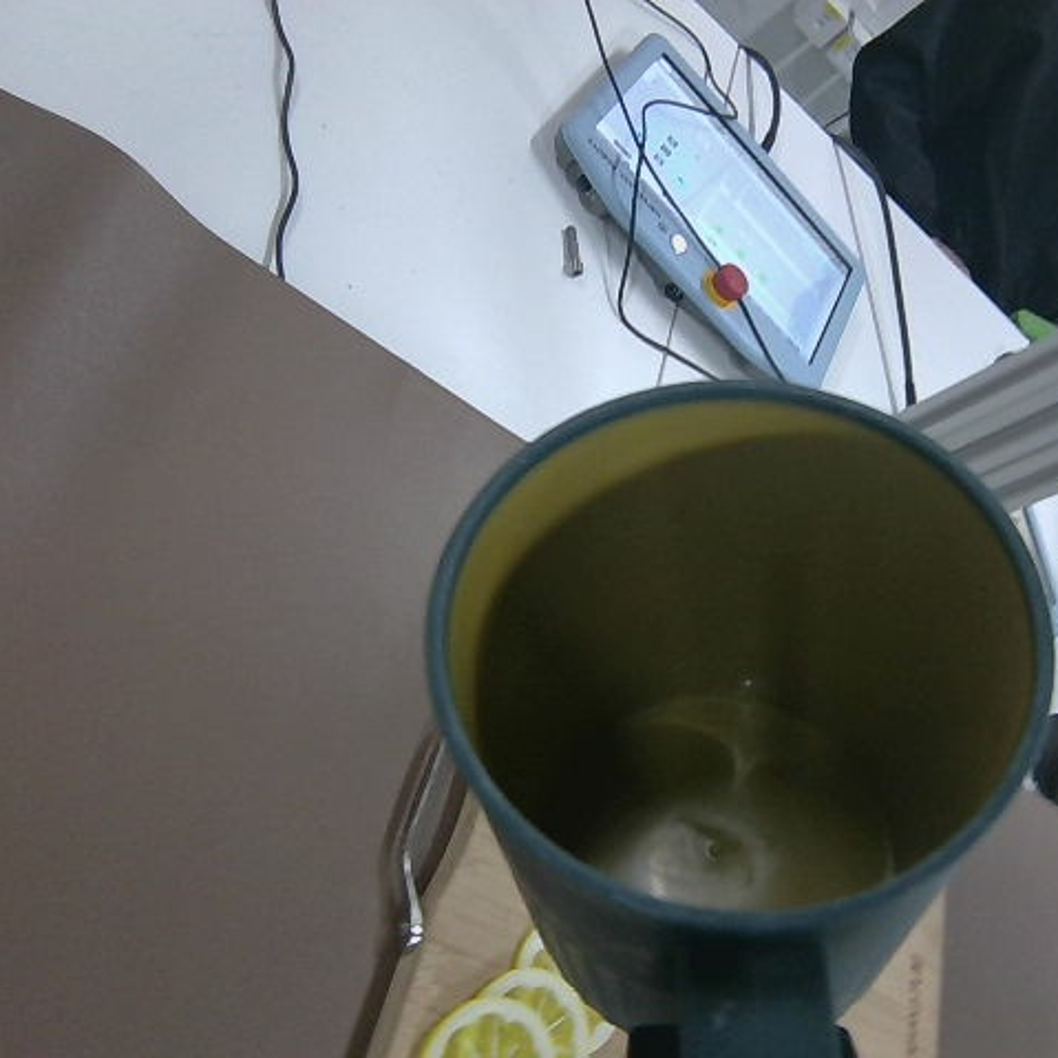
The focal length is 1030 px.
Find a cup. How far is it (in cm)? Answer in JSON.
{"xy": [736, 685], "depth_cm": 18.6}
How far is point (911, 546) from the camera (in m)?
0.143
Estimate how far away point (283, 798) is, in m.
0.393
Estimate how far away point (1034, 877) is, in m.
0.722
